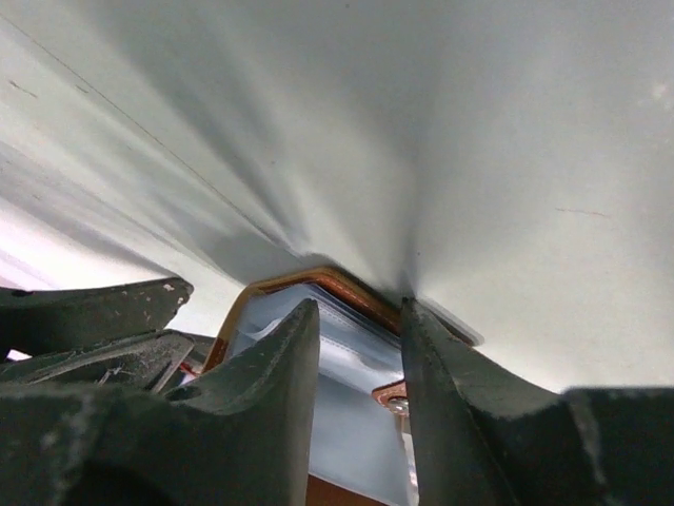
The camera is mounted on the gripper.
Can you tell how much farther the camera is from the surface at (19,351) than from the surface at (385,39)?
About 17.0 cm.
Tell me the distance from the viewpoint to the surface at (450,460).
About 7.1 cm.
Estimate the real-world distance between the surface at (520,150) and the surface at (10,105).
About 15.0 cm.
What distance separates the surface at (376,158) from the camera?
About 9.1 cm.
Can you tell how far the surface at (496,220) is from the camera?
About 9.2 cm.
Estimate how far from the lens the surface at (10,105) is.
About 14.3 cm.
